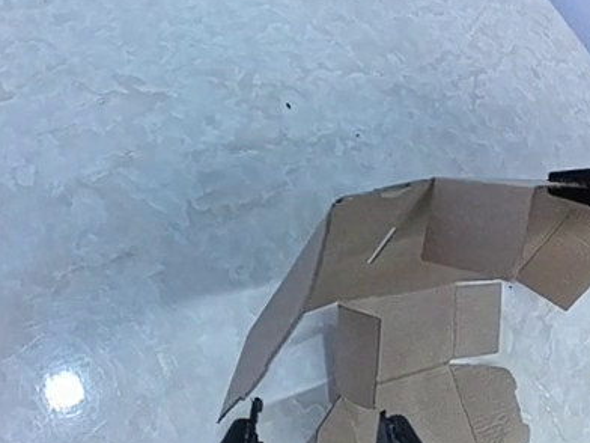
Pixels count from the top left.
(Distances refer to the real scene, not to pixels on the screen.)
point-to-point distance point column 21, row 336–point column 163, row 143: 17 cm
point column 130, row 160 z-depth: 36 cm
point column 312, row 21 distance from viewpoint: 50 cm
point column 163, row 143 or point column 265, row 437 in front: Point column 265, row 437
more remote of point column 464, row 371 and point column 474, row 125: Point column 474, row 125
